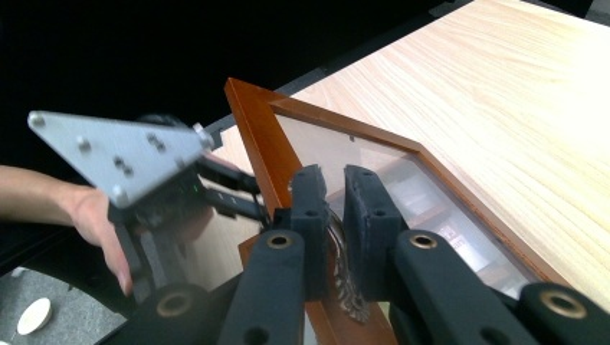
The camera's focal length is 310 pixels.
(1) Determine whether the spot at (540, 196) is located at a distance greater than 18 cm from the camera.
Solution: Yes.
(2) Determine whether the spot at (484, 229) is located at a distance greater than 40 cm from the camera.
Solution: No.
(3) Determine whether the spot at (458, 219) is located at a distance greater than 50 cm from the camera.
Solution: No.
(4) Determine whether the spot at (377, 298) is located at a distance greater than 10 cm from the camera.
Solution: No.
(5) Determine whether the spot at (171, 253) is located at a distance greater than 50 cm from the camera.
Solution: No.
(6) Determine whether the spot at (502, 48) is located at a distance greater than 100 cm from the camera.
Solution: No.
